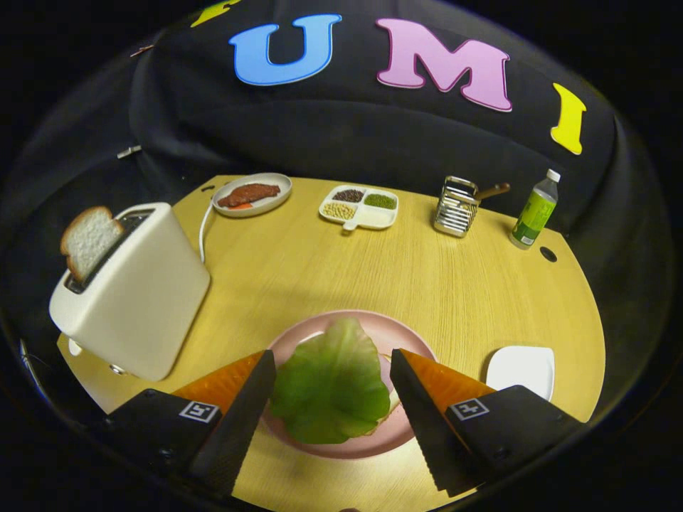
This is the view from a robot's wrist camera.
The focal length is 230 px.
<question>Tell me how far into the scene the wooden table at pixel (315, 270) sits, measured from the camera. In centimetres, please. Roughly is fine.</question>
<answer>35</answer>
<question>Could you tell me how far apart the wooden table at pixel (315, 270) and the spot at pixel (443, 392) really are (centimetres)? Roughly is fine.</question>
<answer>28</answer>
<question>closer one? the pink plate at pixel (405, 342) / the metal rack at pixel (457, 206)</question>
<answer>pink plate</answer>
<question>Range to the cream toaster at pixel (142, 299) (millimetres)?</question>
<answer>169</answer>
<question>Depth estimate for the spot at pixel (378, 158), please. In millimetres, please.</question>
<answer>566</answer>
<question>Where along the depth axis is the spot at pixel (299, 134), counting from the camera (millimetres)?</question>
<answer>551</answer>
